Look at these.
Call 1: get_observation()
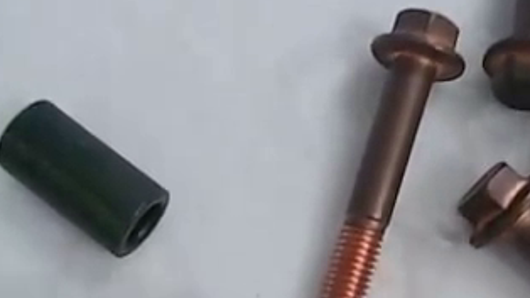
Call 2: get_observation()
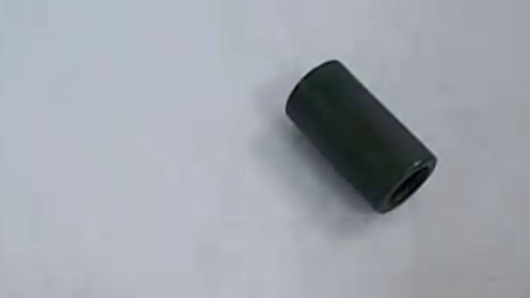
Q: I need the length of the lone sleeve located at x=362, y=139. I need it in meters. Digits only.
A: 0.039
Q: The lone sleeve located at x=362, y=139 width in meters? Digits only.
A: 0.018
